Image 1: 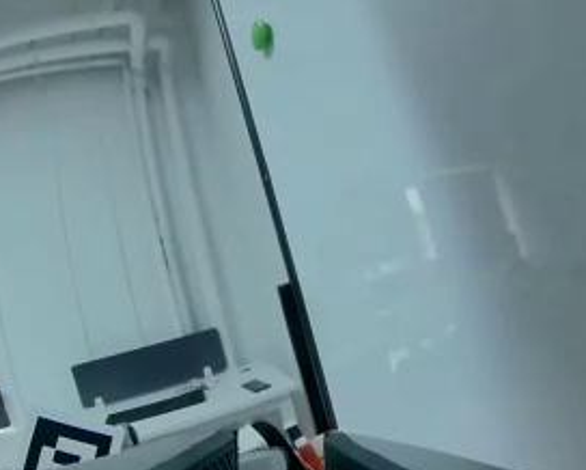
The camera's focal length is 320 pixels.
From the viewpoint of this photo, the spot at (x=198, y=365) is 163.9 centimeters away.
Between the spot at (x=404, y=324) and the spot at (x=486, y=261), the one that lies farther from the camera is the spot at (x=404, y=324).
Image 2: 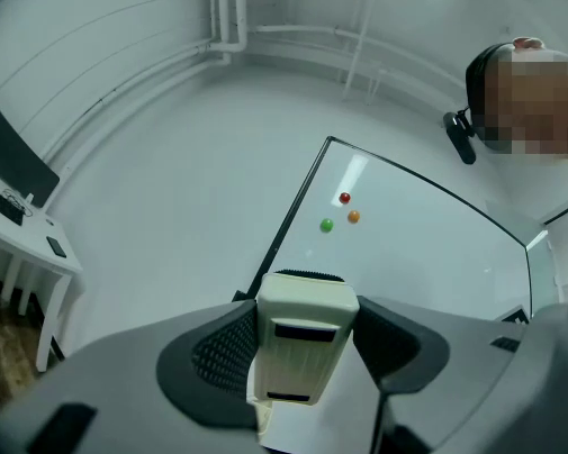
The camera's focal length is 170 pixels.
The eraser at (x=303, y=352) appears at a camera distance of 8.0 centimeters.
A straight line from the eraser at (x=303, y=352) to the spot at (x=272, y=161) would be 106.6 centimeters long.
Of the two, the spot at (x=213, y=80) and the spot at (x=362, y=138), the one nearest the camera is the spot at (x=362, y=138).
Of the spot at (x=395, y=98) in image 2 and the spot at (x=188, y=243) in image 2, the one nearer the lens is the spot at (x=188, y=243) in image 2.
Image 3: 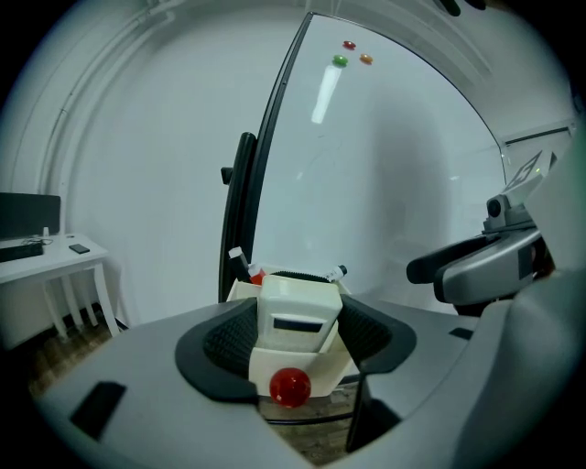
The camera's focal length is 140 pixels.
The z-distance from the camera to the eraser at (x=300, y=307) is 7.4 centimeters.
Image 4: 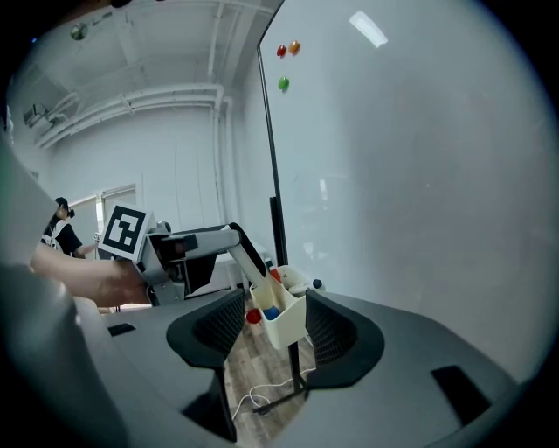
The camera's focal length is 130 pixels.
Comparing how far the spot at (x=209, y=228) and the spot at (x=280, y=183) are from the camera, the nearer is the spot at (x=280, y=183).
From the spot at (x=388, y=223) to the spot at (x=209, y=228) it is 178.5 centimeters.
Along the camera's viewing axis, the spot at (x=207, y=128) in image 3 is 15.8 centimeters out.
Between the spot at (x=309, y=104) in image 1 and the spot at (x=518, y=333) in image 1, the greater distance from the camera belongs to the spot at (x=309, y=104) in image 1.
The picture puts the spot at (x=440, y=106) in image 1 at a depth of 14.0 centimeters.
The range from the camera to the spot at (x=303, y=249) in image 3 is 18.2 centimeters.
